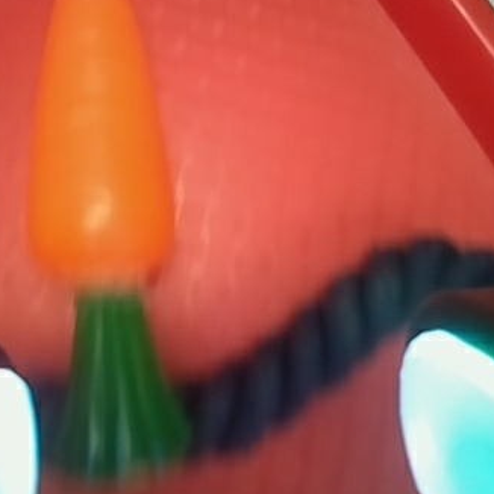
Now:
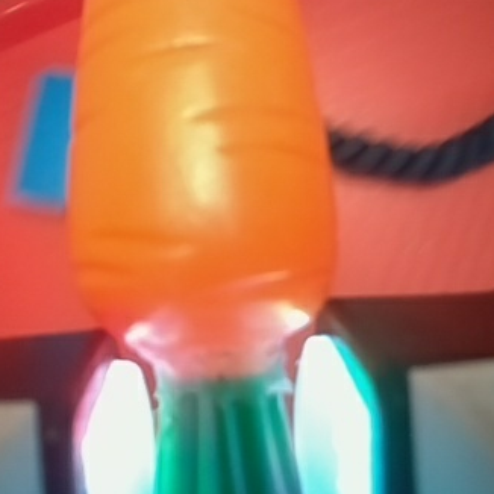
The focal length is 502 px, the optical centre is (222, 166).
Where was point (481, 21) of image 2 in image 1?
[305, 121]
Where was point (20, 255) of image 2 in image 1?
out of view
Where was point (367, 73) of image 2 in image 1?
hidden
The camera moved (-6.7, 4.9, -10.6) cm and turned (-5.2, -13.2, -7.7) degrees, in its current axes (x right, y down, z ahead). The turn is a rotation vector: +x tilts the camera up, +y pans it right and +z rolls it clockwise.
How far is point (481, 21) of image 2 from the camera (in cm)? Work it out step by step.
In image 1: (305, 121)
Lens distortion: too large to triangulate
Estimated depth: about 22.8 cm
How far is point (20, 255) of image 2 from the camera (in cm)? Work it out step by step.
In image 1: out of view, so can't triangulate
Estimated depth: about 23.1 cm
